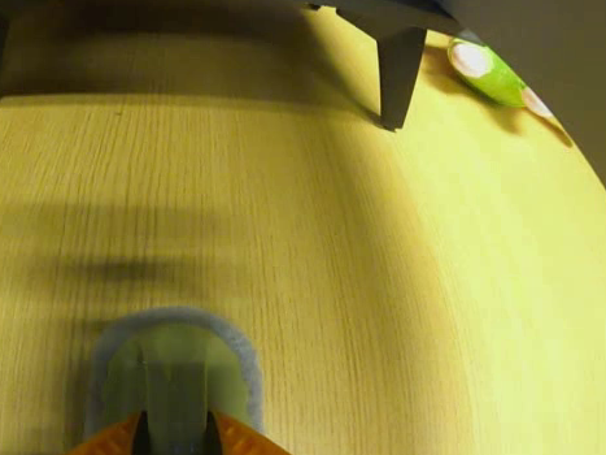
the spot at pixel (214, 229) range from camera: 23.1 cm
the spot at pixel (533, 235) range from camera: 30.0 cm
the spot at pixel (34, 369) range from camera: 16.2 cm
